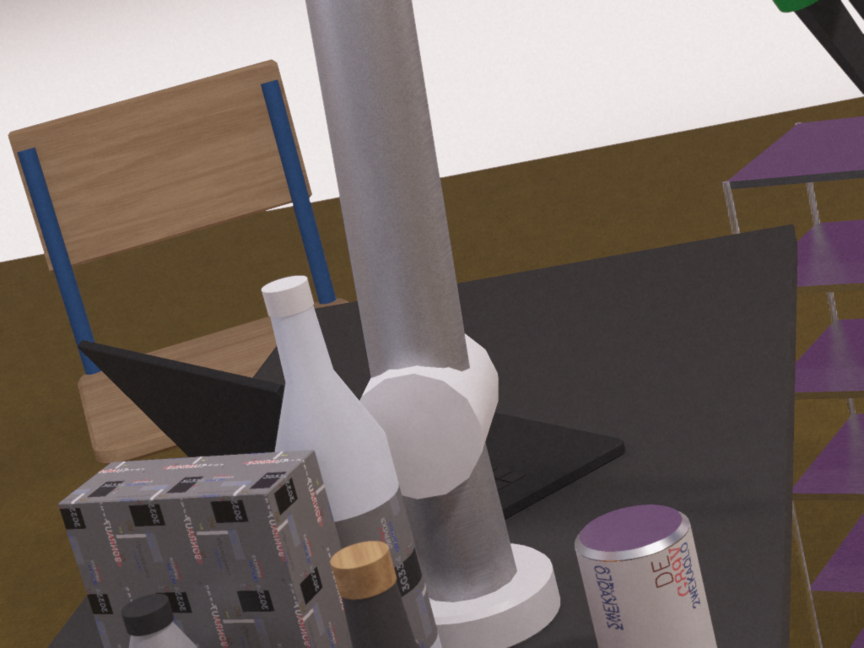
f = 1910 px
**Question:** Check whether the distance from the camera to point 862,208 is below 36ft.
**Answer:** Yes

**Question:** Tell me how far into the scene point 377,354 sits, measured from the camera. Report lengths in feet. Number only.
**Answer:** 4.3

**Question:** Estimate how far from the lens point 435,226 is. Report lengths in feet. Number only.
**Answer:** 4.2

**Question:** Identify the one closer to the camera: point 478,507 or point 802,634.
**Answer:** point 478,507

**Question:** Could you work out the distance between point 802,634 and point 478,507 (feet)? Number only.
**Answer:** 4.6

